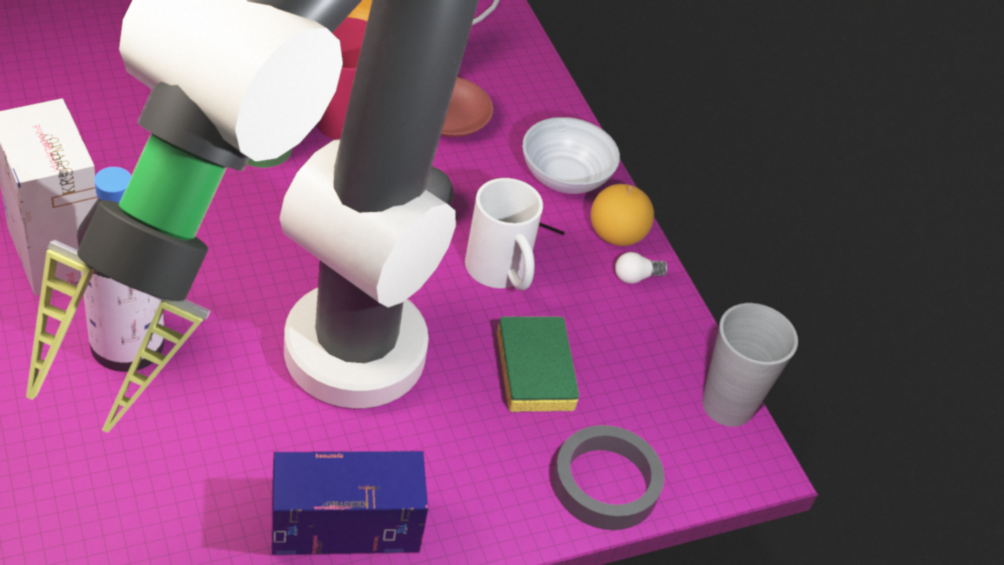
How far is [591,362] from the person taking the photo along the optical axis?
4.585 ft

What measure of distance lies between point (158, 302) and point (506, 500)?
1.195 feet

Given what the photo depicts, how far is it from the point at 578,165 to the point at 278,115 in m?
0.664

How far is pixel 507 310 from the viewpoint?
4.685 feet

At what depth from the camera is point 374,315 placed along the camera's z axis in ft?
4.145

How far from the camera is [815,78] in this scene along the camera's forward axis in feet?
10.504

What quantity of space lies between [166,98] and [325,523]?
40.2 cm

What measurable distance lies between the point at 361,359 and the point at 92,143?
428mm

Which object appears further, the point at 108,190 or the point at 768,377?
the point at 768,377

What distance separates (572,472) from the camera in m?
1.305

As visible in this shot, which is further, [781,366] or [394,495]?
[781,366]

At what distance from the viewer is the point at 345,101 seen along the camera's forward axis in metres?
1.510

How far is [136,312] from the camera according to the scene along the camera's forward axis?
1253 millimetres

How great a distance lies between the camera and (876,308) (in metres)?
2.736

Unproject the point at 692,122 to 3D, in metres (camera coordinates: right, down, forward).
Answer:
(0.412, -0.346, 3.034)

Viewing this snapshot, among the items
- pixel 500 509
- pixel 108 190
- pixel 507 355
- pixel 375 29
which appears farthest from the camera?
pixel 507 355

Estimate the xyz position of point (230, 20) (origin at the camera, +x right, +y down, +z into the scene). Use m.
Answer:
(-0.181, -0.174, 0.933)

